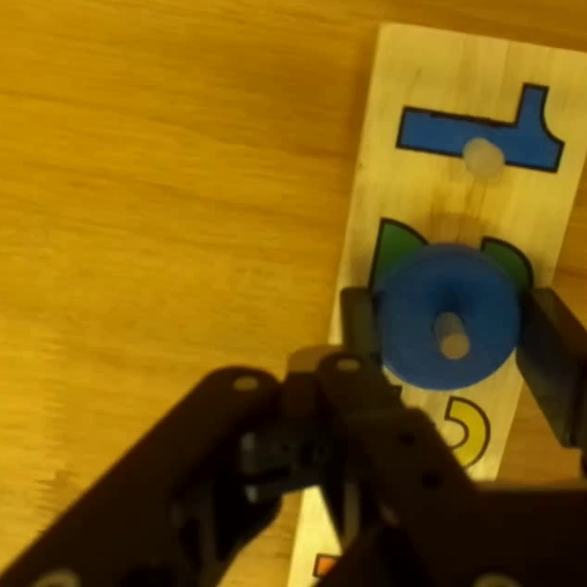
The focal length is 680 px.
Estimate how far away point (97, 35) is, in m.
0.165
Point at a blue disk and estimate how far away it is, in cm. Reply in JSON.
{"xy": [449, 281], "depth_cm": 16.4}
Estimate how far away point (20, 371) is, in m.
0.196
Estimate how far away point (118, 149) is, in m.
0.175
